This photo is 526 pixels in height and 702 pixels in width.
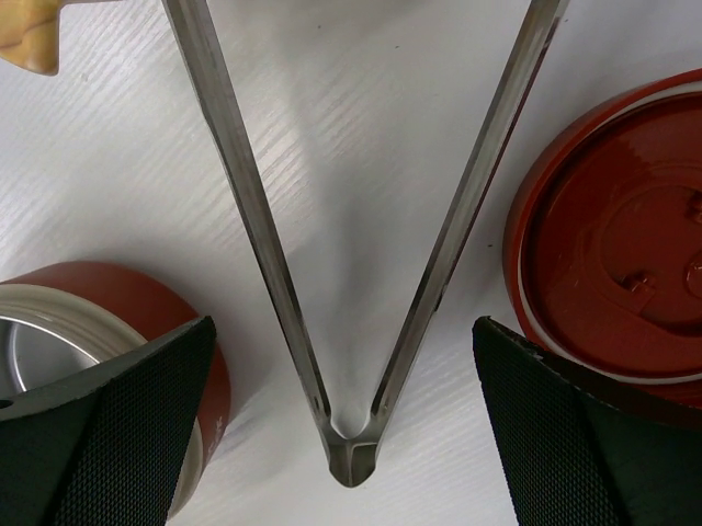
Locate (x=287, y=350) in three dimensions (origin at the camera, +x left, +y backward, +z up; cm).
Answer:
(2.7, -18.7, -3.6)

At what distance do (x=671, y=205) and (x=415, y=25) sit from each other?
105 millimetres

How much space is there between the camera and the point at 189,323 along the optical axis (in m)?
0.135

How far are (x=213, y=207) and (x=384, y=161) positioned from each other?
0.070 meters

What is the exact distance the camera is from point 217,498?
0.223m

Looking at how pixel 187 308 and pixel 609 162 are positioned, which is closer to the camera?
pixel 609 162

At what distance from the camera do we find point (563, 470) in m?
0.089

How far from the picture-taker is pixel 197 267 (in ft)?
0.592

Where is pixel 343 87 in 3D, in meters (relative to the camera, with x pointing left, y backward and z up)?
(0.002, -0.150, 0.063)

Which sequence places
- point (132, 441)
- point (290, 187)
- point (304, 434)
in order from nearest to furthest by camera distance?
point (132, 441), point (290, 187), point (304, 434)

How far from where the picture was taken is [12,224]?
0.186 metres

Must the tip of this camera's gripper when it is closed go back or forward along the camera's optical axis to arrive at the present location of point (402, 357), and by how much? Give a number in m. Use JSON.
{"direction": "forward", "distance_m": 0.033}

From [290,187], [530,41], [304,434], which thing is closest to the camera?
[530,41]

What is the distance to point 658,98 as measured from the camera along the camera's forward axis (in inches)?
5.17

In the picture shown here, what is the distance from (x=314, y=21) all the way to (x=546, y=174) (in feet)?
0.307

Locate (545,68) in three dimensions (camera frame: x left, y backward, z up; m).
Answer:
(-0.064, -0.140, 0.065)

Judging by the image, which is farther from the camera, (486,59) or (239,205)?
(239,205)

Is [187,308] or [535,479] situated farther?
[187,308]

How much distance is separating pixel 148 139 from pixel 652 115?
0.176 meters

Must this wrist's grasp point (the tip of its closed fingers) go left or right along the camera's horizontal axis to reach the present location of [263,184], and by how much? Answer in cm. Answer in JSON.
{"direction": "left", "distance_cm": 3.0}

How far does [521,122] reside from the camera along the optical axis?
0.146 meters

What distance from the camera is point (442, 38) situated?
141 millimetres

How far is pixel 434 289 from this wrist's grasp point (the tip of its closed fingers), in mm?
44

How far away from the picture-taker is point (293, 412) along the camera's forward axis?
7.82 inches

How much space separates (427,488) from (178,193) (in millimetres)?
174

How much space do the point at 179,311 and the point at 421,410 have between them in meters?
0.112

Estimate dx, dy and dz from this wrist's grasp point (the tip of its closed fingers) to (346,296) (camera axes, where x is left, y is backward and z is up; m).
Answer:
(-0.002, -0.027, 0.008)
